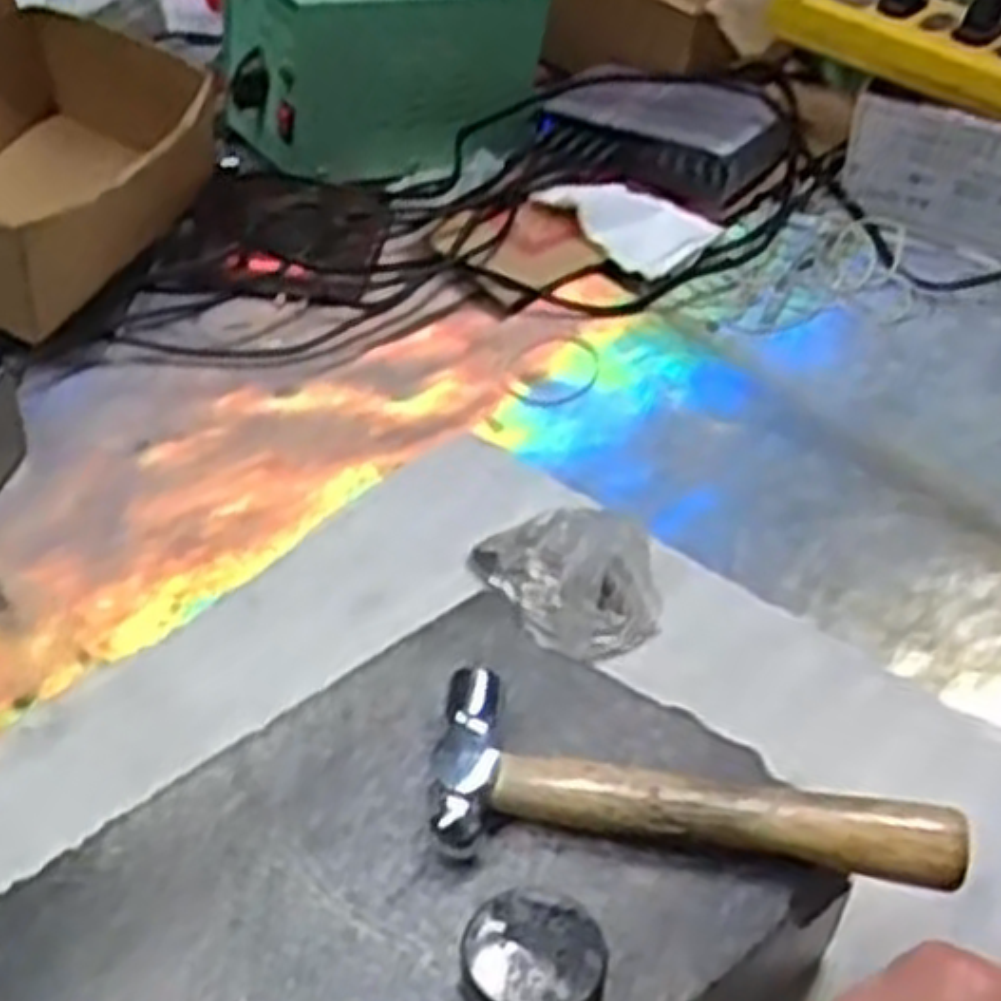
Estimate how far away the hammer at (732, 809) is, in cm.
42.3
